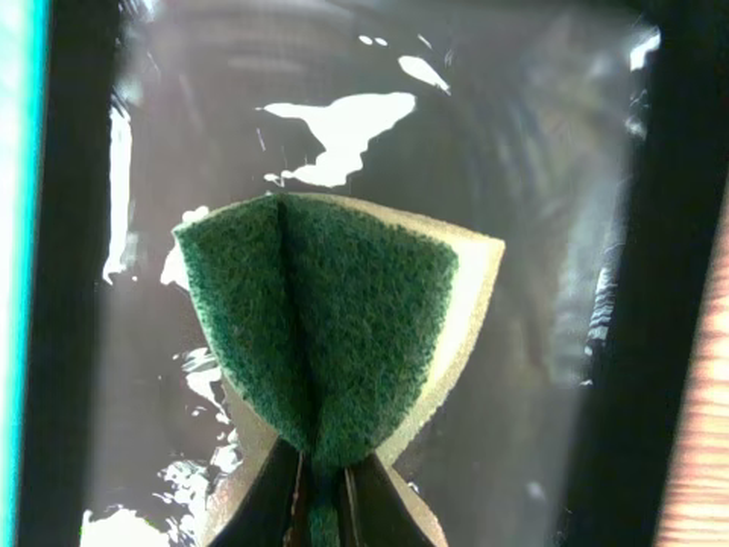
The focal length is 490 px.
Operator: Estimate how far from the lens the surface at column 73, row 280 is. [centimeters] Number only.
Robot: 14.4
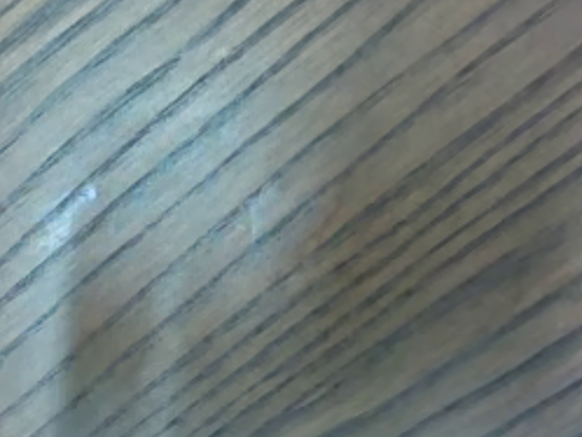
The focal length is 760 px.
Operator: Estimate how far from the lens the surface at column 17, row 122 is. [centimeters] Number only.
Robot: 18.4
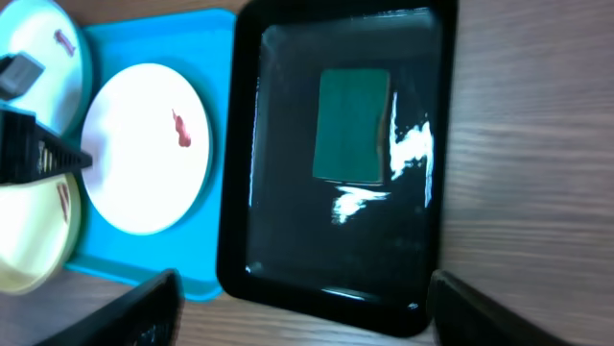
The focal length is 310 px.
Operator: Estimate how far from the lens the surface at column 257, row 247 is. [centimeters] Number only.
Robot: 31.7
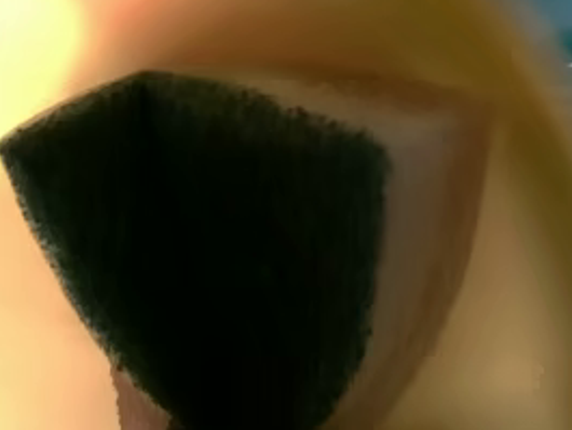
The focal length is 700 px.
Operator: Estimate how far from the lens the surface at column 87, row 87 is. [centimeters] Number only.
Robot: 10.4
